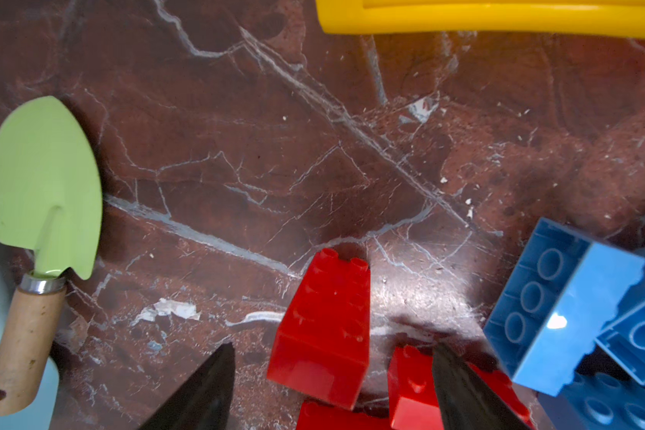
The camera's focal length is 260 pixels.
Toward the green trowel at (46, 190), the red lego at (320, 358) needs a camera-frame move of 6.7 inches left, 2.3 inches up and 2.8 inches forward.
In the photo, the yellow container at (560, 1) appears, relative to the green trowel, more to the right.
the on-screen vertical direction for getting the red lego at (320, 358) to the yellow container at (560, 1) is up
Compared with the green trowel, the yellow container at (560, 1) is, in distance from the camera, closer.
